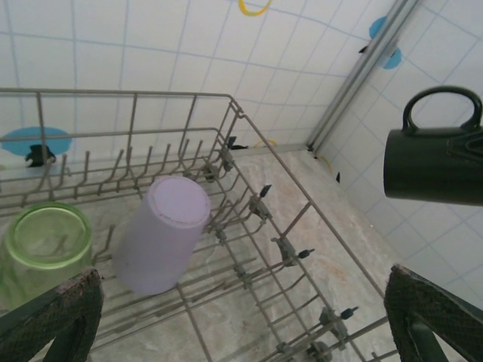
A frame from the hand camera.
sideways offset of the smooth lilac cup at (152, 256) from fingertips	left by 89 mm
distance from fingertips to the green cup at (46, 248)	227 mm
distance, fingertips to the rack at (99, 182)	428 mm
distance from fingertips to the black mug	271 mm
axial distance tip to the smooth lilac cup at (152, 256)	153 mm
